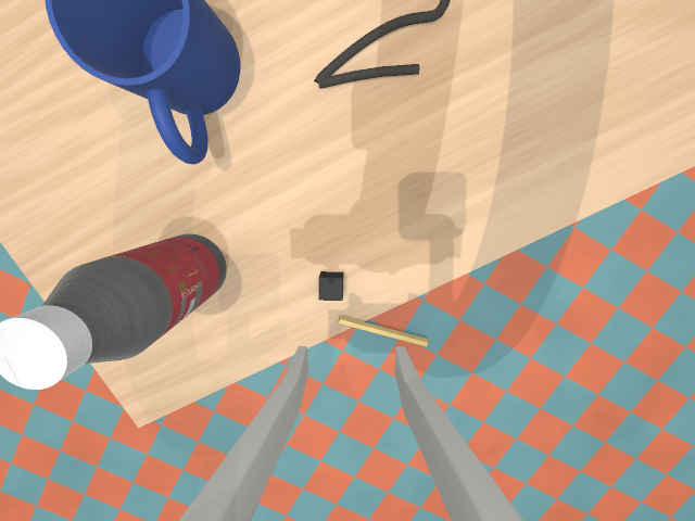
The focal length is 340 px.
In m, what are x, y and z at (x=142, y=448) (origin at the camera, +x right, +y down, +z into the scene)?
(-0.184, 0.169, 0.302)

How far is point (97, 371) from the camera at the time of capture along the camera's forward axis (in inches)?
11.18

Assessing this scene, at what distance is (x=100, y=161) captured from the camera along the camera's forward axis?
24.6 centimetres

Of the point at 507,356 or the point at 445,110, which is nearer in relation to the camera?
the point at 445,110

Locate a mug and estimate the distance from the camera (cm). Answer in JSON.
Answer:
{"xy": [144, 47], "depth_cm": 22.6}

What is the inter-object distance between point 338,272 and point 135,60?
0.643 ft

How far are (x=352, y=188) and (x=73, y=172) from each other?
0.206 metres

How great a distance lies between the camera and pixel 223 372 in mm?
283

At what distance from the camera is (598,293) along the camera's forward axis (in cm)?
26.7

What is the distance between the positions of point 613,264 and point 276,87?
28.6cm

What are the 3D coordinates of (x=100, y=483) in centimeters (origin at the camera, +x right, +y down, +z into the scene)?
(-22.8, 20.6, 31.1)

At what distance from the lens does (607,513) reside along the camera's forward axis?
0.315 metres

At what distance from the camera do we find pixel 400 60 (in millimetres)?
230

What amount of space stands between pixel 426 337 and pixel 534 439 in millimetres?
140

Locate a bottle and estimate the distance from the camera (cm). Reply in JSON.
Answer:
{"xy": [110, 309], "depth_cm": 15.0}

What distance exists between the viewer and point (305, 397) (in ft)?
0.950

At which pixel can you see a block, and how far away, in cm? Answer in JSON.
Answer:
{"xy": [331, 286], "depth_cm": 24.7}

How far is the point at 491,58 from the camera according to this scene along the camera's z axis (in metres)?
0.229

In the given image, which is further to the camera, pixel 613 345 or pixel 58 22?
pixel 613 345

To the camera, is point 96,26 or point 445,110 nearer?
point 96,26
